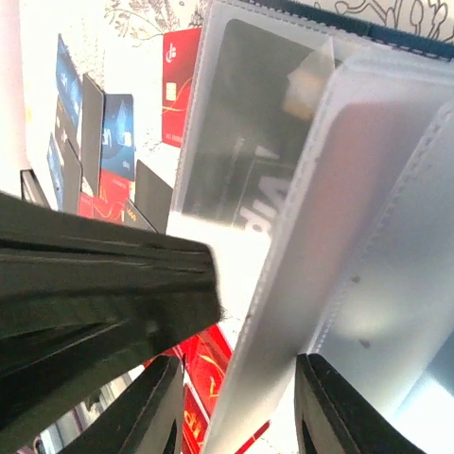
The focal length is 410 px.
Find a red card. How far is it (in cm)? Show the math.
Location: (180, 43)
Edges: (164, 141), (183, 30)
Apparent size = √((183 - 164)² + (141 - 30)²) = 113 px
True size ≈ 5.5 cm
Depth = focal length · true size / apparent size = 410 · 5.5 / 113 = 20.0 cm
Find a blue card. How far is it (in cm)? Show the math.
Location: (118, 103)
Edges: (117, 95), (117, 174)
Apparent size = 174 - 95 = 79 px
True size ≈ 5.3 cm
Depth = focal length · true size / apparent size = 410 · 5.3 / 79 = 27.5 cm
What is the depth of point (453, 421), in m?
0.101
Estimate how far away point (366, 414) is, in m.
0.063
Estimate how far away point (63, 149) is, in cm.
40.6
